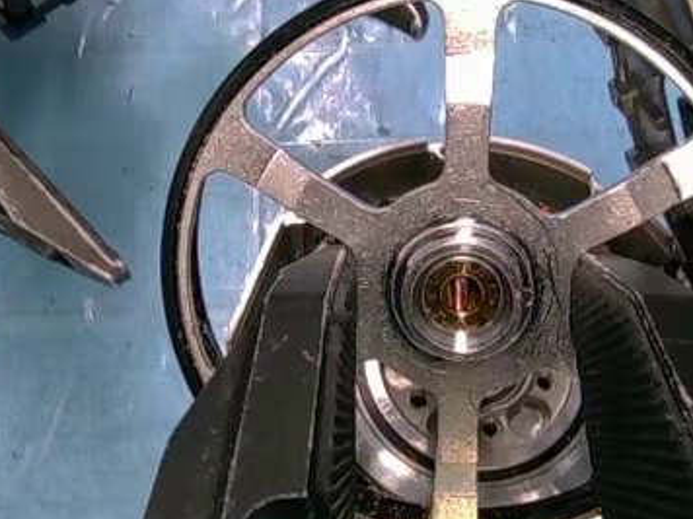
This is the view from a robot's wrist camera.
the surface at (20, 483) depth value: 6.6 in.
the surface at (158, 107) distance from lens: 8.2 in.
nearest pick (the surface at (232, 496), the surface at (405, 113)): The surface at (232, 496).
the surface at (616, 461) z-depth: 3.1 in.
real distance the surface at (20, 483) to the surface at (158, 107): 3.9 in.
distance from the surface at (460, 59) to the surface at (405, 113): 4.6 in.
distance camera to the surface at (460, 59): 3.6 in.
